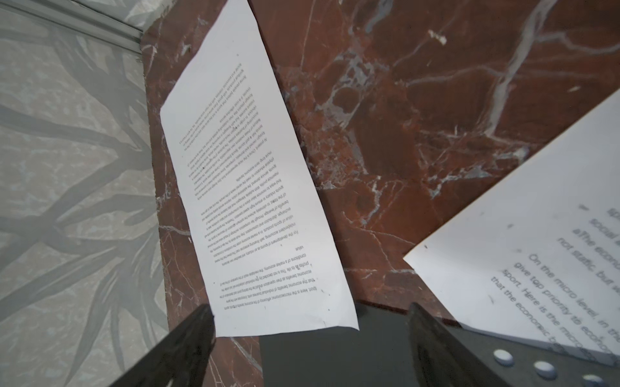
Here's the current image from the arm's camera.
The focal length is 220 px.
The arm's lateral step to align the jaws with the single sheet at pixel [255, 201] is 5.0 centimetres to the left.
